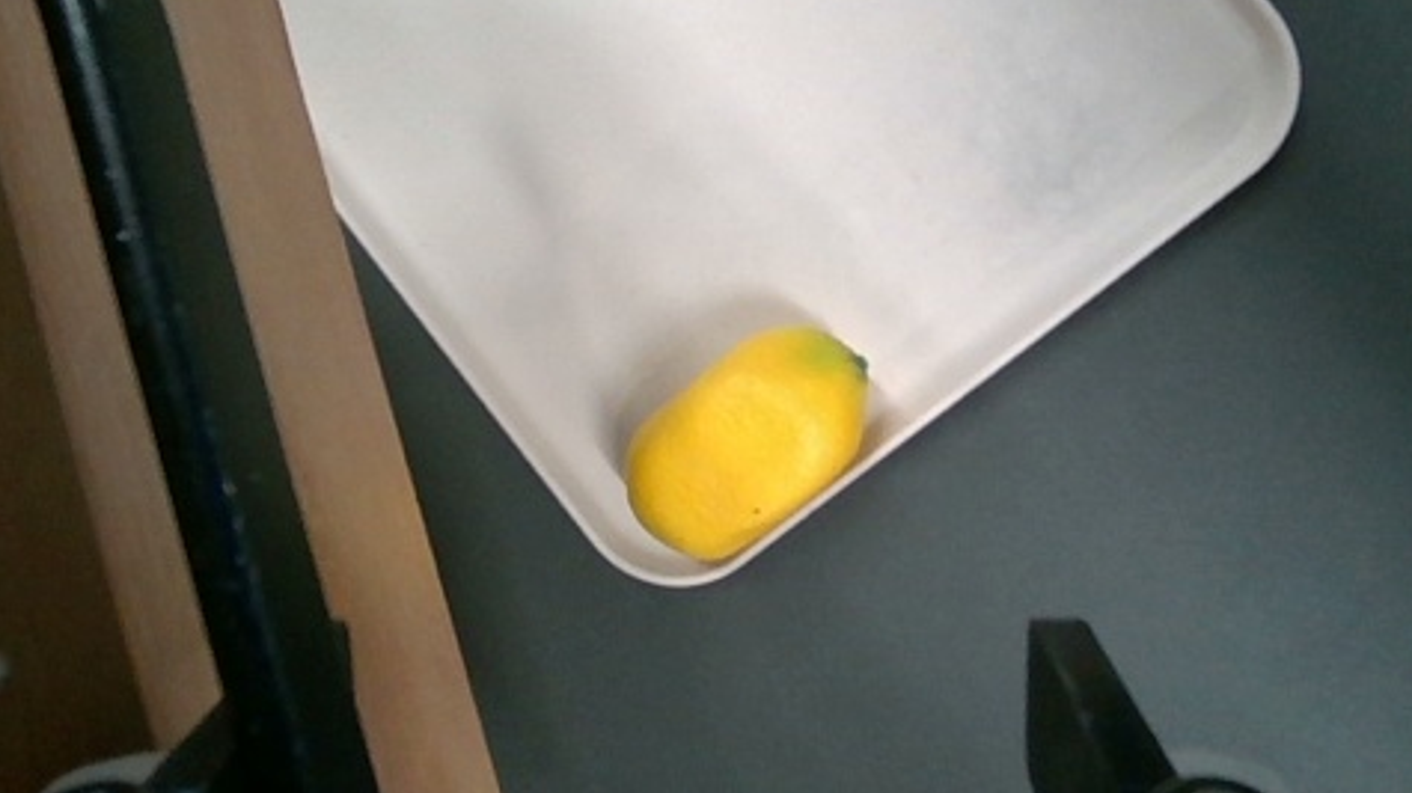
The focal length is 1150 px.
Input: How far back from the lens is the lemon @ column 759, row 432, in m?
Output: about 0.335 m
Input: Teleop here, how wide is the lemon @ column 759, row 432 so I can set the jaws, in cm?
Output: about 4.8 cm
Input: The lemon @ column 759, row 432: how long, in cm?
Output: about 8.2 cm
